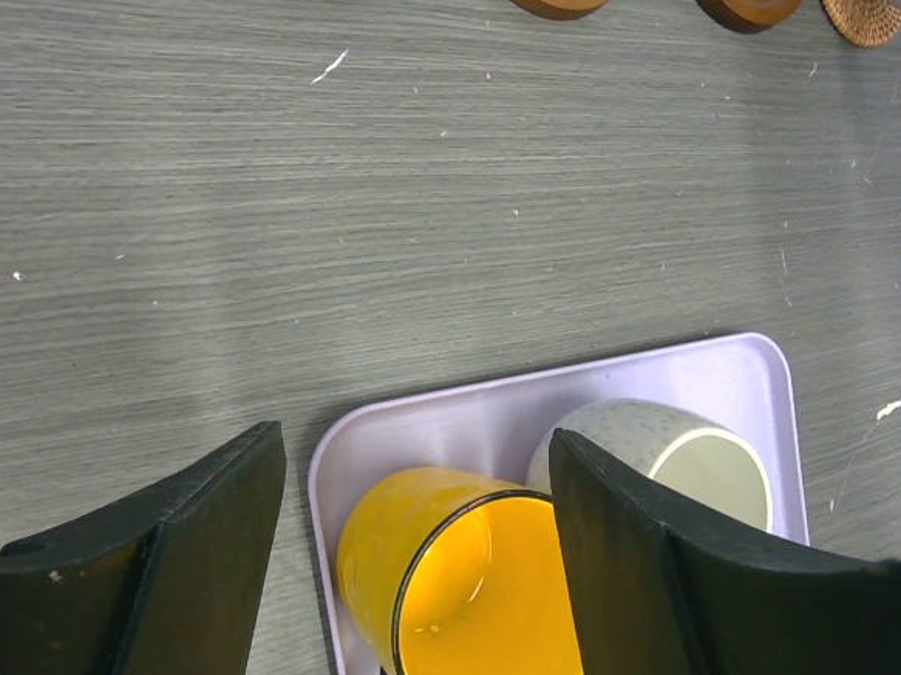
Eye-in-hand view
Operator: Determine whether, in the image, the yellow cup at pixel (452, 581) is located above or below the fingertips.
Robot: Below
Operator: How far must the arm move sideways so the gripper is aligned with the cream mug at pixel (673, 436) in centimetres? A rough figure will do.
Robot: right: 10
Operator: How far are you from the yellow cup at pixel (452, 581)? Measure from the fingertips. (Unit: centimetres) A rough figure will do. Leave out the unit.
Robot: 15
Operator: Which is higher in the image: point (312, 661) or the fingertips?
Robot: The fingertips
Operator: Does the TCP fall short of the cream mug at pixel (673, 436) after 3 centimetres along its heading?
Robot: Yes
